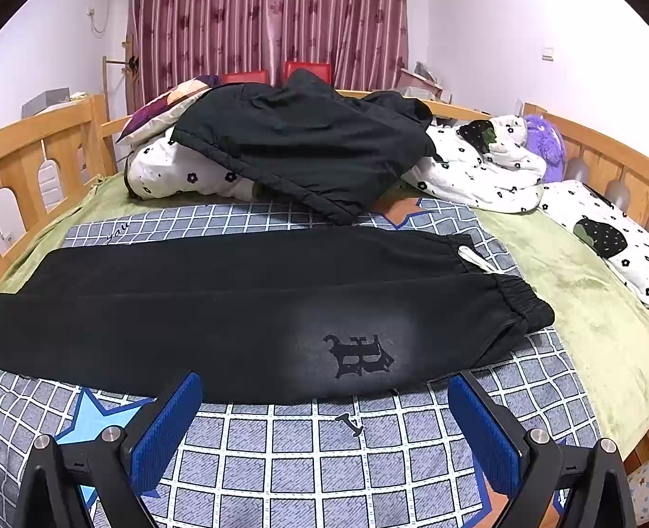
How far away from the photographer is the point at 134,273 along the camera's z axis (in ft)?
1.37

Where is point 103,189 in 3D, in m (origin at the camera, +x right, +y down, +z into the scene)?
(-0.835, -0.305, 0.841)

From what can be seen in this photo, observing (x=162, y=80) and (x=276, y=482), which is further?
(x=162, y=80)

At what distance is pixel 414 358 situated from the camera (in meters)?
0.29

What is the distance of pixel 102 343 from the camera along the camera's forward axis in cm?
28.5

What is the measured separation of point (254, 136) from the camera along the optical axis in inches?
21.10

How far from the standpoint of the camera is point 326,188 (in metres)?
0.53

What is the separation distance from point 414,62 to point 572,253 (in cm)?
233.5

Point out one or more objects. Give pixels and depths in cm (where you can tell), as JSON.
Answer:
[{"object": "black jacket", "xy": [310, 143], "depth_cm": 53.7}, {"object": "flowered pillow", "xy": [610, 242]}, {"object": "dark letter logo", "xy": [360, 354], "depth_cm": 29.2}, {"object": "green sheet", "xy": [601, 326]}]

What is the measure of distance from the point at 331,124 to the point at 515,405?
22.57 inches

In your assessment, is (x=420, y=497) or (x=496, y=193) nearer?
(x=420, y=497)

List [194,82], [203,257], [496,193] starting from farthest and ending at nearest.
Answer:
1. [496,193]
2. [194,82]
3. [203,257]

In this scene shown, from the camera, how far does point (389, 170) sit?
55.6 centimetres

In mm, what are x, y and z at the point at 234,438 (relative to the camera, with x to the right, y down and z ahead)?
(-84, 158, 223)

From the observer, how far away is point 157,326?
311 millimetres

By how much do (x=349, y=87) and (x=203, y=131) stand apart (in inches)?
81.59

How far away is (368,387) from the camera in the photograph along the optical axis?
0.26 meters

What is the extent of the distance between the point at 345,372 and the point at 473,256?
1.006 ft
